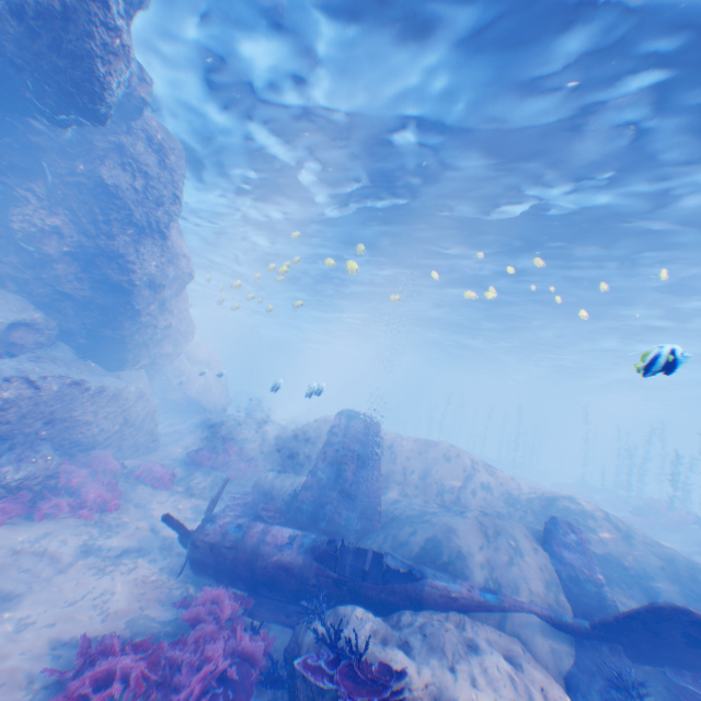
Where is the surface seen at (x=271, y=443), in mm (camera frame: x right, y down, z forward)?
(-3915, 4563, 17281)

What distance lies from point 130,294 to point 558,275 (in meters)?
19.8

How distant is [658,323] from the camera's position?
2172cm

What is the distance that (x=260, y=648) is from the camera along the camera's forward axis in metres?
6.49

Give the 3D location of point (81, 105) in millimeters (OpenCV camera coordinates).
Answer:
(-5973, -5437, 7785)

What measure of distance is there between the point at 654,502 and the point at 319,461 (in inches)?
950

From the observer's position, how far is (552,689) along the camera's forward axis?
582cm

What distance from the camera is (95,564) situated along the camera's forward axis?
8.27 metres

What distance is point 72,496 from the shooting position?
32.5 ft

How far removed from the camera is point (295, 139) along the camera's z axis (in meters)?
12.2

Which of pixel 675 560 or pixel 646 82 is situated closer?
pixel 646 82

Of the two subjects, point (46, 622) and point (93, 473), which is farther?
point (93, 473)

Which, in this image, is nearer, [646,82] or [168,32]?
[646,82]

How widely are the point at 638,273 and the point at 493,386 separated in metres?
58.7

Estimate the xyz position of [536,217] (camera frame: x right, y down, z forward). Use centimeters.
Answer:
(729, -522, 1376)

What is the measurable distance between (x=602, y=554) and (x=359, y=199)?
1475cm

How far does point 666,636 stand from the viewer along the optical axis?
249 inches

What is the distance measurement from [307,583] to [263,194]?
50.4 feet

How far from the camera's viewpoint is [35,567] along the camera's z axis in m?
7.59

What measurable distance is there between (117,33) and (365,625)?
12308 mm

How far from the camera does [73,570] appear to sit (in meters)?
7.89

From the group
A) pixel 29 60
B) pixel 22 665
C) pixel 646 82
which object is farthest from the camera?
pixel 646 82

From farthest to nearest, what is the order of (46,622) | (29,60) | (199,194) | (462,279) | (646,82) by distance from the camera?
(462,279) > (199,194) > (646,82) > (29,60) > (46,622)
